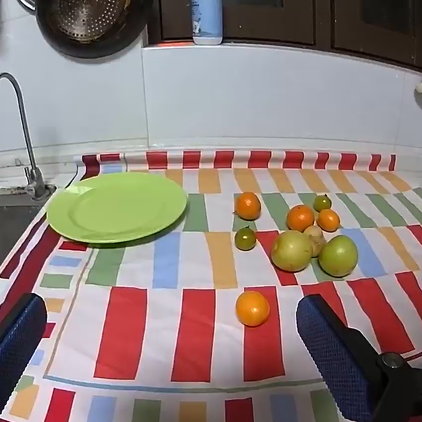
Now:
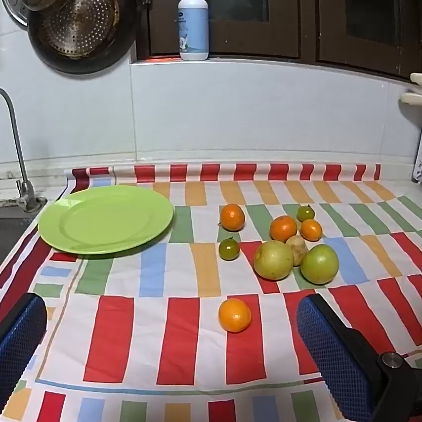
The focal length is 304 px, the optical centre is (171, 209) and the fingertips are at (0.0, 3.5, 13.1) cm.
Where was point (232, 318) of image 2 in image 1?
[250, 311]
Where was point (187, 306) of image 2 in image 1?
[203, 298]
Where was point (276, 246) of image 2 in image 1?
[294, 236]
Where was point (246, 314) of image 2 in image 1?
[264, 307]
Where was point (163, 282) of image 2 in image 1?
[177, 273]
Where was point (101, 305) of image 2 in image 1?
[112, 296]
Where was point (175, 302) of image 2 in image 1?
[190, 293]
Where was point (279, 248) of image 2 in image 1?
[297, 239]
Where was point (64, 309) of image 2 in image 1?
[74, 301]
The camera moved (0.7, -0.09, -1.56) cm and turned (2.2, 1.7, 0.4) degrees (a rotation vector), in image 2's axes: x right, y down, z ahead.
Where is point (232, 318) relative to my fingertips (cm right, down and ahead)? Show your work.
In image 1: (250, 311)
Lens distortion: too large to triangulate
Depth ≈ 28.3 cm
Right of the camera ≈ 6.1 cm
Down from the camera ≈ 10.8 cm
Offset = (right, down, depth) - fingertips = (6.1, 10.8, 28.3) - (0.0, 3.5, 13.1) = (6.1, 7.3, 15.2) cm
Would the fingertips close on that exact spot? no
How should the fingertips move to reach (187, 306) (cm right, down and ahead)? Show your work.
In image 1: (203, 298)
Lens distortion: small
With the camera's turn undone = (203, 298) rotated by (-2.2, -1.7, -0.4) degrees = (195, 310)
Shift in x = 195 - 187 = 8 px, too small to triangulate
Depth ≈ 33.0 cm
Right of the camera ≈ 1.8 cm
Down from the camera ≈ 10.9 cm
Offset = (right, down, depth) - fingertips = (1.8, 10.9, 33.0) - (0.0, 3.5, 13.1) = (1.8, 7.4, 19.9) cm
Would the fingertips close on that exact spot? no
